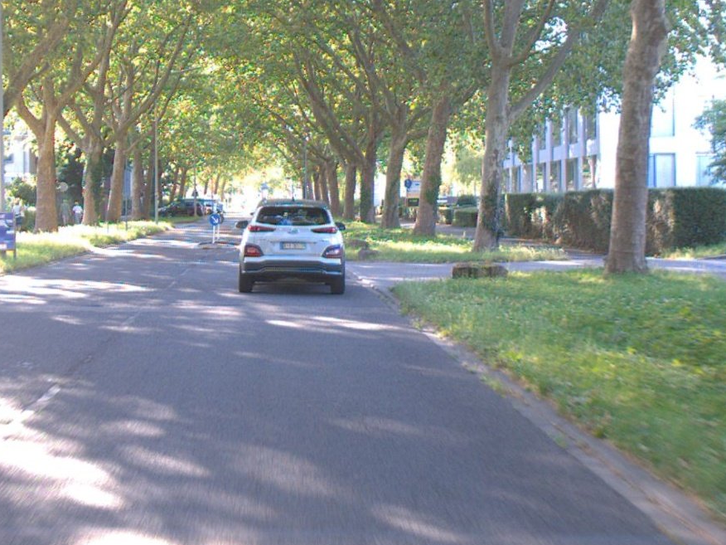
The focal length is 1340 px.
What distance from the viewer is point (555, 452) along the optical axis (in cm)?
858

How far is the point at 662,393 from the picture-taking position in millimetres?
10156

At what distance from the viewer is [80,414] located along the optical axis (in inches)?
382

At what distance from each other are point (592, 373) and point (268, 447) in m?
3.79

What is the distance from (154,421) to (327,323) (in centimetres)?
800

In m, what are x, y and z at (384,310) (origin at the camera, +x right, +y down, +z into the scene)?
(0.32, 0.53, 19.55)

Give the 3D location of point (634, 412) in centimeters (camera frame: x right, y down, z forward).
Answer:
(185, 91, 931)

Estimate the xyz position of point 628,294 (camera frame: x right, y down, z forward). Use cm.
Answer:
(387, 30, 1979)

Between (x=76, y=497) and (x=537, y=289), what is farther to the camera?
(x=537, y=289)

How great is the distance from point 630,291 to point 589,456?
1273 centimetres

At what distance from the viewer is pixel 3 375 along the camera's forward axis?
38.9 feet

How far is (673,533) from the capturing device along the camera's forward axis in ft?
22.1

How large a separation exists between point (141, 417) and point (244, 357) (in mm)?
3786

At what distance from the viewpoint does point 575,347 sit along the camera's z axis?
13.3m

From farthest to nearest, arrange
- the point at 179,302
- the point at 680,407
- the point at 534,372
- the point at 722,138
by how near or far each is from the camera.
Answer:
the point at 722,138
the point at 179,302
the point at 534,372
the point at 680,407

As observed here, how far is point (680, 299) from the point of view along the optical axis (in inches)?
728

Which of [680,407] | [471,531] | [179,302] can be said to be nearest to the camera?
[471,531]

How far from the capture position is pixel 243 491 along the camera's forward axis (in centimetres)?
717

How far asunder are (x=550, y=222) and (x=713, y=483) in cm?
4726

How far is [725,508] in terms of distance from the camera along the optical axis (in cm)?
684

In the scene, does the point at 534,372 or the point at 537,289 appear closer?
the point at 534,372

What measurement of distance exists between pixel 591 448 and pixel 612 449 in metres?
0.14

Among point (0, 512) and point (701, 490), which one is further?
point (701, 490)
